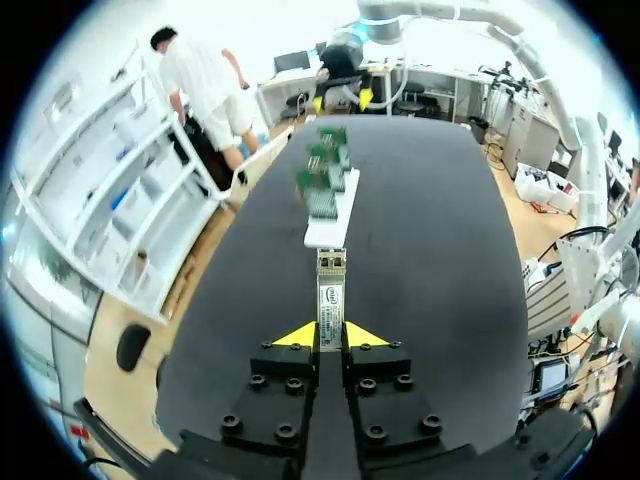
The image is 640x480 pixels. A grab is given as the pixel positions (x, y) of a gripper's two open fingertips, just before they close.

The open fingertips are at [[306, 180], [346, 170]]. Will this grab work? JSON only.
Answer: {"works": false, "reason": "finger_hits_object"}

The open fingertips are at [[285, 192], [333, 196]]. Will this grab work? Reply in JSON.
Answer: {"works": false, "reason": "misses"}

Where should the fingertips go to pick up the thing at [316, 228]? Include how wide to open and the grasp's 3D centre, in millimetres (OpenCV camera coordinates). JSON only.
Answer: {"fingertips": [[293, 179], [339, 180]], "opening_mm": 83, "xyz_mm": [-24, -107, 334]}

